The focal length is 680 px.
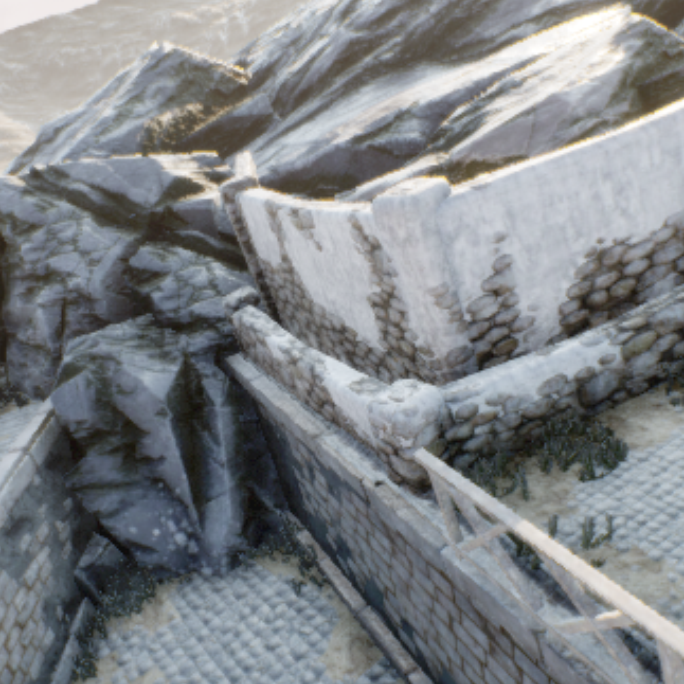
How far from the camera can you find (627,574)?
6224 millimetres

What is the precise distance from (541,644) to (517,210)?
4450 mm

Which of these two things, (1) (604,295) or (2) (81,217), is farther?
(2) (81,217)

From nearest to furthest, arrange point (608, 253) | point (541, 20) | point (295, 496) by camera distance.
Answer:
point (608, 253), point (295, 496), point (541, 20)

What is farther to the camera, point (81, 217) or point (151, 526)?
point (81, 217)

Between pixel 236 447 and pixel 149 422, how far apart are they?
179 cm

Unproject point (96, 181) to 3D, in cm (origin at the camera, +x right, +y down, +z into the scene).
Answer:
(-584, -384, 1554)

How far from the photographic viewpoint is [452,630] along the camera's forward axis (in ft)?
26.7

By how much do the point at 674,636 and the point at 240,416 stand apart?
403 inches

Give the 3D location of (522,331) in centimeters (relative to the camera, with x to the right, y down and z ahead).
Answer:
(213, -15, 828)

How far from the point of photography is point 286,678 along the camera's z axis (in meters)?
10.4

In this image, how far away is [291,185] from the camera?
17134 millimetres

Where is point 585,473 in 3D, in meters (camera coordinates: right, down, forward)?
(2.54, 1.36, 7.39)

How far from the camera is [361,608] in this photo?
10714mm

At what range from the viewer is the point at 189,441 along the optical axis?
13.4m

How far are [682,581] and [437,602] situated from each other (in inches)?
121

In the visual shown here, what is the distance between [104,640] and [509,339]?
9.35m

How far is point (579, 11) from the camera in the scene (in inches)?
690

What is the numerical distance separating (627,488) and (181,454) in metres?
8.53

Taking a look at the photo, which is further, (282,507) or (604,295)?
(282,507)

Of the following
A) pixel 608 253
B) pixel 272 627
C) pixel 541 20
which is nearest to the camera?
pixel 608 253

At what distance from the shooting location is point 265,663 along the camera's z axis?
10814 mm

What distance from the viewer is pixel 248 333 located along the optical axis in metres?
12.3
